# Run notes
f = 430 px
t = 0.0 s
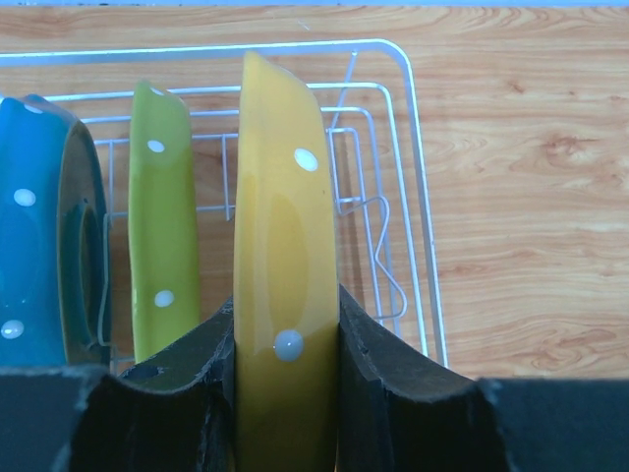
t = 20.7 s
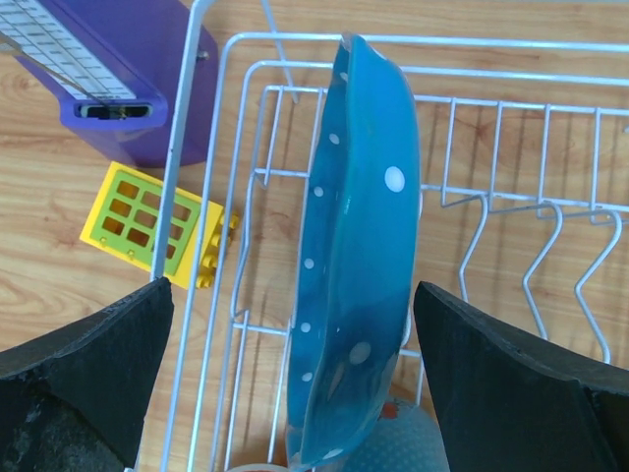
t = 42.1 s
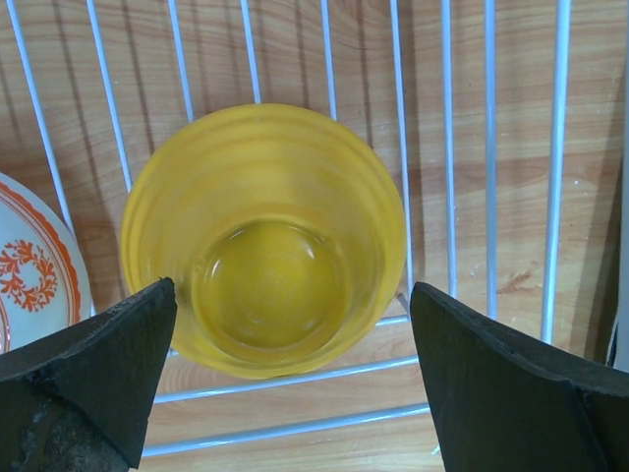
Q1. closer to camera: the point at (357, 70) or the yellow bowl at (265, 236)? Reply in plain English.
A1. The yellow bowl at (265, 236), it seems.

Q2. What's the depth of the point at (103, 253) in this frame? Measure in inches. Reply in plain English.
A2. It's roughly 8.2 in from the lens.

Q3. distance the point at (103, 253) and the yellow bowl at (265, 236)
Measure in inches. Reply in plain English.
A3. Around 4.5 in.

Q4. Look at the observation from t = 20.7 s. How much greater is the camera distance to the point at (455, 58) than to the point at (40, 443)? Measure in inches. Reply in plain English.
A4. Around 9.7 in deeper.

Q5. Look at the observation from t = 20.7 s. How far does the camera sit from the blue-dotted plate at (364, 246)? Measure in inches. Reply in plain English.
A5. About 4.7 in from the camera.

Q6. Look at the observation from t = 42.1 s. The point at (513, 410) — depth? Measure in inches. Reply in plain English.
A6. It's 3.2 in away.

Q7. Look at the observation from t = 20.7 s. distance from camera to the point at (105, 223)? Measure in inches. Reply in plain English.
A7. Depth: 12.0 in.

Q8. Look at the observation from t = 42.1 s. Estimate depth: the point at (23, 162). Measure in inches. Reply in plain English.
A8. It's roughly 7.7 in from the lens.

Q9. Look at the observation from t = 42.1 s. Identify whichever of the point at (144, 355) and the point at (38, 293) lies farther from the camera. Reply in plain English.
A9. The point at (38, 293) sits farther back.

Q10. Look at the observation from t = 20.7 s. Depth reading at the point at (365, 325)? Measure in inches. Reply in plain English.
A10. I'd say 4.7 in.

